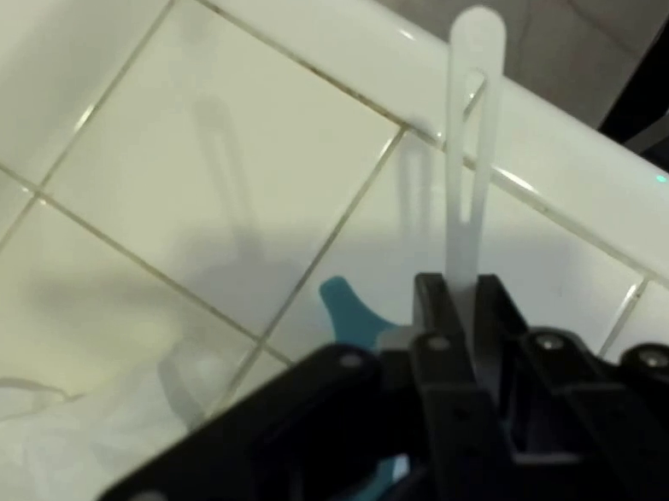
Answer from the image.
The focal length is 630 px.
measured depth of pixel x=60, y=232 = 0.26m
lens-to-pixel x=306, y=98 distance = 0.26m
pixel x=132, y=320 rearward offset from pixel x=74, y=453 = 0.03m
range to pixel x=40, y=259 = 0.26m
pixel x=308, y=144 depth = 0.26m
